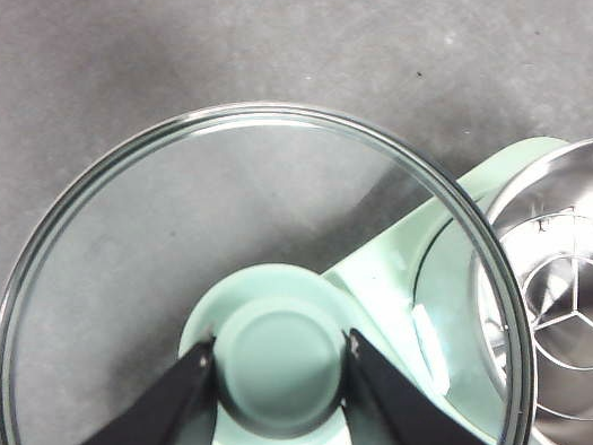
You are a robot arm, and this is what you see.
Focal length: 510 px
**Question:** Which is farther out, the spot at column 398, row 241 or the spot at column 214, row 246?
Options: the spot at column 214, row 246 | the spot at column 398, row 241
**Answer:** the spot at column 214, row 246

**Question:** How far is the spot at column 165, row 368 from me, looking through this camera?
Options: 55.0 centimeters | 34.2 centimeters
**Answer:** 34.2 centimeters

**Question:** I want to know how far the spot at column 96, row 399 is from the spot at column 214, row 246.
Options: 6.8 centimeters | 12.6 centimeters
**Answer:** 12.6 centimeters

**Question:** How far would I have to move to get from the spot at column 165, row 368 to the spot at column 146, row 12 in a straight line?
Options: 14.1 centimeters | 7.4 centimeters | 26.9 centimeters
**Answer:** 26.9 centimeters

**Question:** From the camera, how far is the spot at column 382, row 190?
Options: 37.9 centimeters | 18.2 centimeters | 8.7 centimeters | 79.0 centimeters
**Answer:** 37.9 centimeters

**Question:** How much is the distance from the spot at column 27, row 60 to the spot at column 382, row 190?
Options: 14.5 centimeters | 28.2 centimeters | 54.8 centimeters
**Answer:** 28.2 centimeters

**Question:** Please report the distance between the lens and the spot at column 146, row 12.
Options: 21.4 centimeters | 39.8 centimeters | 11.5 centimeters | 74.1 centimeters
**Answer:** 39.8 centimeters

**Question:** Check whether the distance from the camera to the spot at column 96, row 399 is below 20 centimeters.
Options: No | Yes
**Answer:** No

